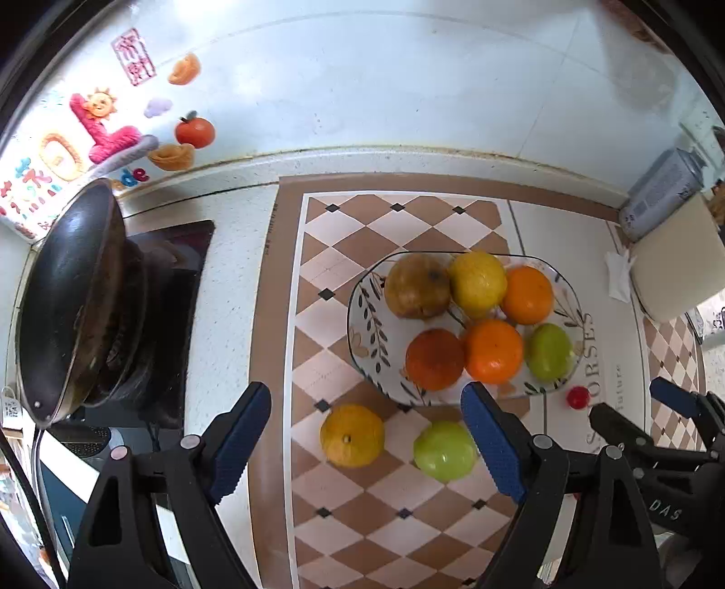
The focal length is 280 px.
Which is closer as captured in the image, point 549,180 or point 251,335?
point 251,335

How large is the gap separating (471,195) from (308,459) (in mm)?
388

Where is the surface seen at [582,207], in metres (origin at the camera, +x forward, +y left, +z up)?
(0.349, -0.375, 0.175)

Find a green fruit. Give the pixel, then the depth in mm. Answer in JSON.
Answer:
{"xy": [444, 451], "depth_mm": 208}

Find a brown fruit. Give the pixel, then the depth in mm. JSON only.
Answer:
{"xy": [417, 285], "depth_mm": 232}

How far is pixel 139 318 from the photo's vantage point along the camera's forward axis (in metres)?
0.243

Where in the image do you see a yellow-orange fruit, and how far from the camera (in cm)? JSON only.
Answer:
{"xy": [352, 435], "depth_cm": 20.8}

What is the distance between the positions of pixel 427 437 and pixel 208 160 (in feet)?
1.459

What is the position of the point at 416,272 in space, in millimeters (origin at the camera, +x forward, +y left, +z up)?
(234, -44, 31)

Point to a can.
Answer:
(659, 194)

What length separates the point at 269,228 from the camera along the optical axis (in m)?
0.335

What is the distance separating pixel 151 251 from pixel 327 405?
1.159 ft

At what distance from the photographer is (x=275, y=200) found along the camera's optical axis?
35.0 cm

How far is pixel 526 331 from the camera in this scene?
0.275 m

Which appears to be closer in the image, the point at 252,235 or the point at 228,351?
the point at 228,351

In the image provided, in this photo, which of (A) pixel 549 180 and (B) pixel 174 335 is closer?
(B) pixel 174 335

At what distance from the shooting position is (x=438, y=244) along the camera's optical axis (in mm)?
324

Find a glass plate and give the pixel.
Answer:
[364,312]

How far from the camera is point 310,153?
0.323 m

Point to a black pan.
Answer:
(68, 295)

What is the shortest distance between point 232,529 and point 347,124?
50.6cm

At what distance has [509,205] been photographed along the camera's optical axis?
13.57 inches

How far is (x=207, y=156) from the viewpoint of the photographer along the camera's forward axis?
12.15 inches
